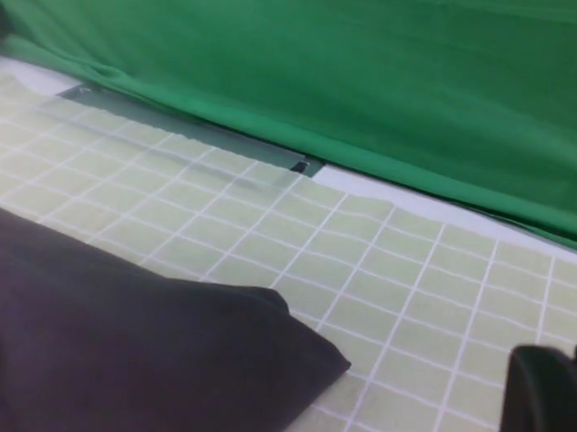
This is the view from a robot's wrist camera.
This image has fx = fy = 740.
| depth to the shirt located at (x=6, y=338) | 42 centimetres |
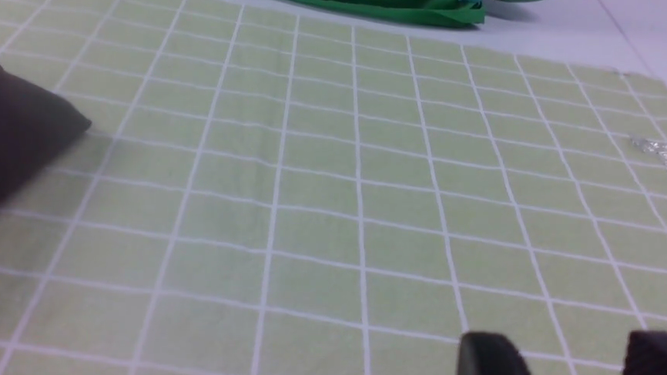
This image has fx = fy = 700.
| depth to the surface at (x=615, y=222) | 43 centimetres |
